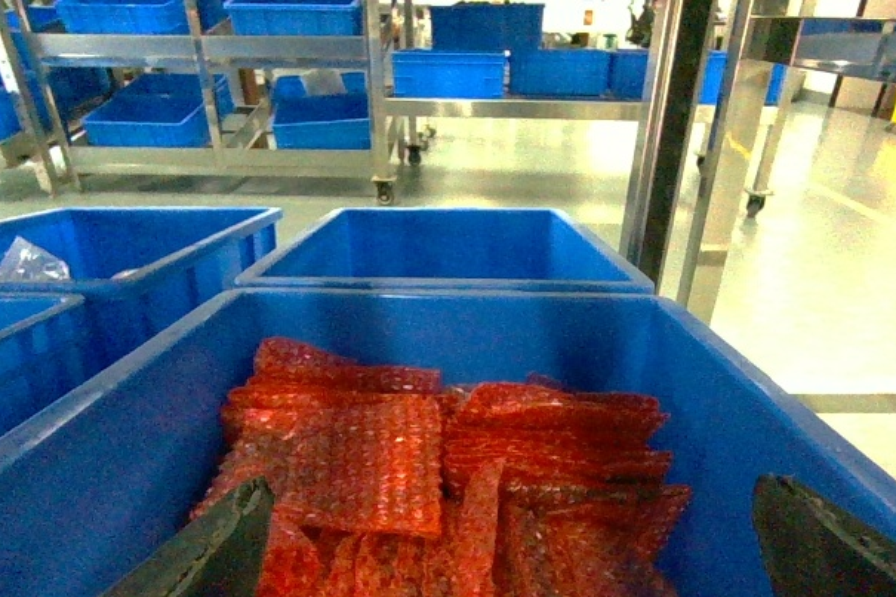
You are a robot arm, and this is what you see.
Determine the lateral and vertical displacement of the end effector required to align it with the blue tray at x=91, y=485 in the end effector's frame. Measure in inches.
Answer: 7.1 to the left and 4.5 down
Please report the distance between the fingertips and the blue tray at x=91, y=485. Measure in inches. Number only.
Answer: 9.9
